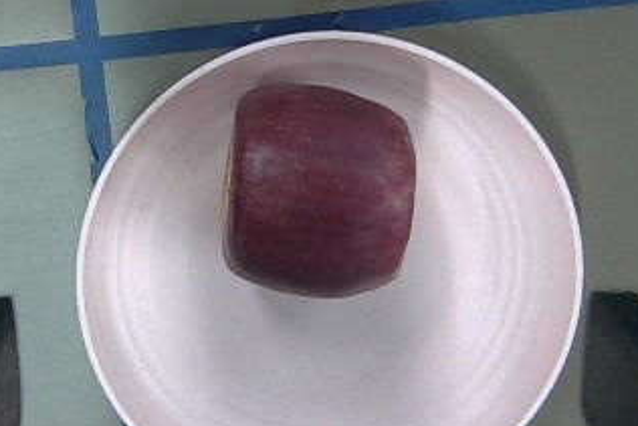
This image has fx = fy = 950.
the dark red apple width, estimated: 6.3cm
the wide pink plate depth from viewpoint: 39.8cm
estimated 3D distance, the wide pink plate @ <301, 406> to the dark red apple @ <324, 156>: 14.0cm
